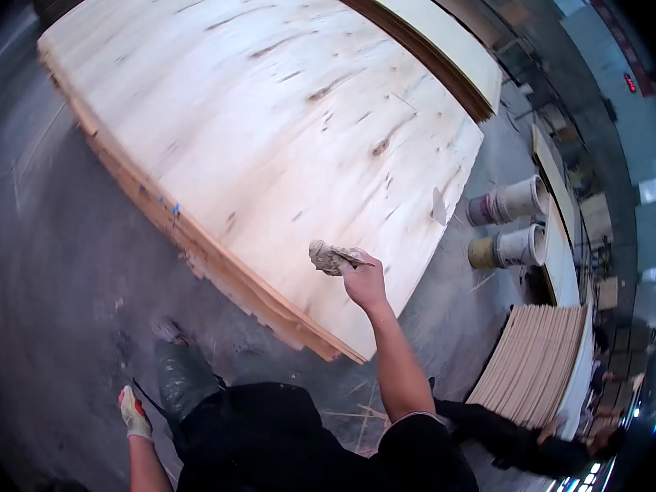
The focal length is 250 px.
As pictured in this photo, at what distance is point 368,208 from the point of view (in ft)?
2.43

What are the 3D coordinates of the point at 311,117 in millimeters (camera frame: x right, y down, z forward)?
(-47, -396, 703)

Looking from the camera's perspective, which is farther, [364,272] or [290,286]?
[290,286]

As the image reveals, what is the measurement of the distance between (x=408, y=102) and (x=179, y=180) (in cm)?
87.9

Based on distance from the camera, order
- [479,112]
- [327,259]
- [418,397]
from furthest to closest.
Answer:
[479,112], [327,259], [418,397]

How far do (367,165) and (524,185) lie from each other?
1.43 m

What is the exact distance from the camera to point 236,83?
0.61m

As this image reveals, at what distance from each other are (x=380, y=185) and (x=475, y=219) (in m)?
1.64

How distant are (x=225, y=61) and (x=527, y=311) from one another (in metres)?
2.78

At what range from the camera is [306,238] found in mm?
666

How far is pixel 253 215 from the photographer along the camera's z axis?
0.61 m

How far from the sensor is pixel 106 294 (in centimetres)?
97.7

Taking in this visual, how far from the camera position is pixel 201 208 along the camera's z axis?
1.859 ft

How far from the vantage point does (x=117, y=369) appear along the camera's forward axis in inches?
36.21

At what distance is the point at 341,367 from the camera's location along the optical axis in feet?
4.54

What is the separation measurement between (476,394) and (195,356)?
216.1 cm

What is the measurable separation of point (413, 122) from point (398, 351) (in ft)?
2.74

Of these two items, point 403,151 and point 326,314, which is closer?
point 326,314

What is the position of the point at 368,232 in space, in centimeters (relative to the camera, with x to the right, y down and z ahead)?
(11.7, -4.0, 72.8)

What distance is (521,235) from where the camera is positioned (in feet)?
4.62

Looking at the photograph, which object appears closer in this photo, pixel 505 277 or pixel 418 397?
pixel 418 397

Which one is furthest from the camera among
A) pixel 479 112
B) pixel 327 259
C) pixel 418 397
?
pixel 479 112

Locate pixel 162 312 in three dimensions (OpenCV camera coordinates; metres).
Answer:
(-0.856, 0.348, 1.071)
